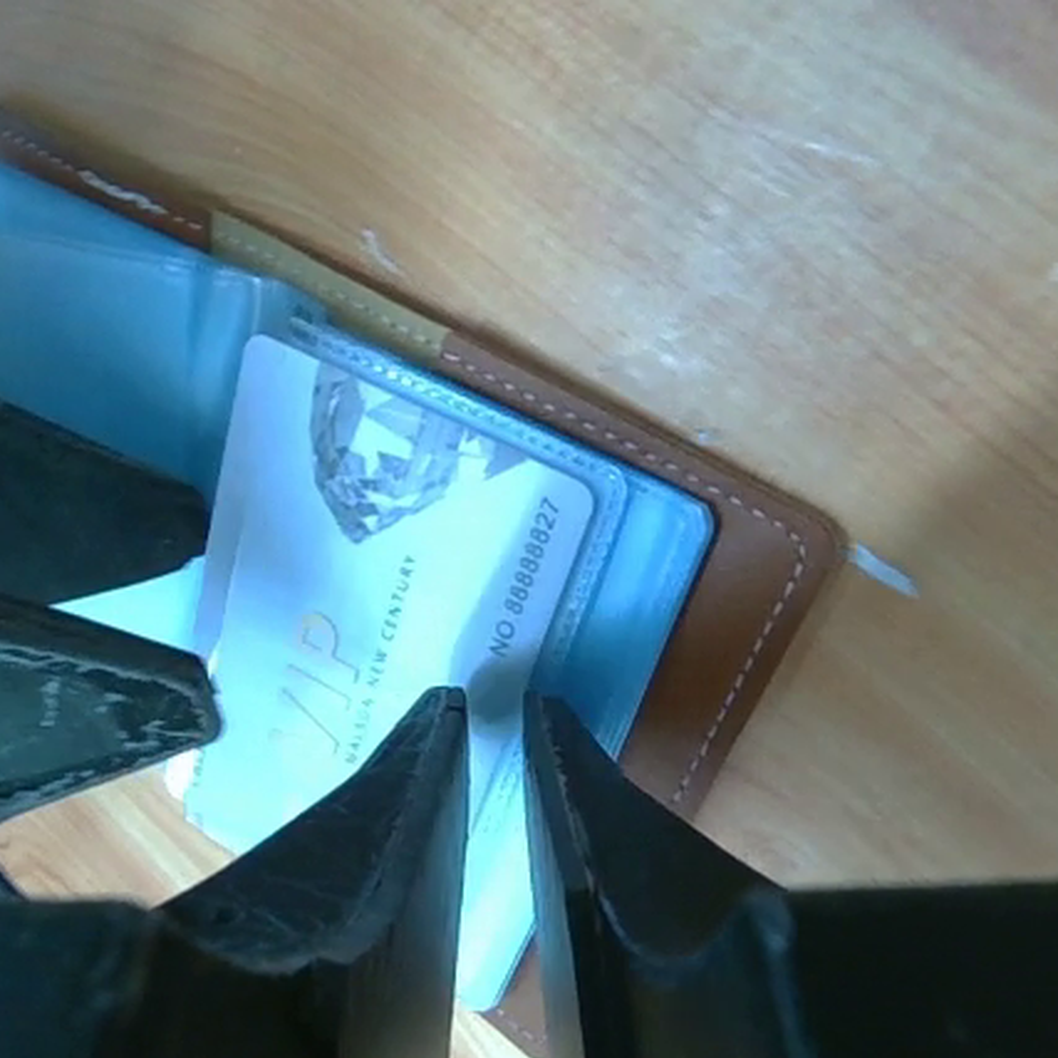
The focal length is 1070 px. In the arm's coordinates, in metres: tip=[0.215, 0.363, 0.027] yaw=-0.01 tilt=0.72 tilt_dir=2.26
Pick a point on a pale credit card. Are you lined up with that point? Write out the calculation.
Pale credit card: pixel (392, 543)
Where the gripper would land if lowered vertically: (482, 706)
Error right in the picture ≈ -0.012 m
Error up in the picture ≈ 0.023 m
Picture right, in the arm's axes = (cos(yaw), sin(yaw)) = (cos(-0.01), sin(-0.01)) = (1.000, -0.010)
Picture up, in the arm's axes = (-sin(yaw), cos(yaw)) = (0.010, 1.000)
Move = error right × picture right + error up × picture up = -0.012 × (1.000, -0.010) + 0.023 × (0.010, 1.000) = (-0.012, 0.023) m
Goal = tip + move = (0.215, 0.363) + (-0.012, 0.023) = (0.203, 0.386) m
Length of the move = √((-0.012)² + 0.023²) = 0.026 m
Lined up (within 0.02 m)? 0.026 ≥ 0.02, so no
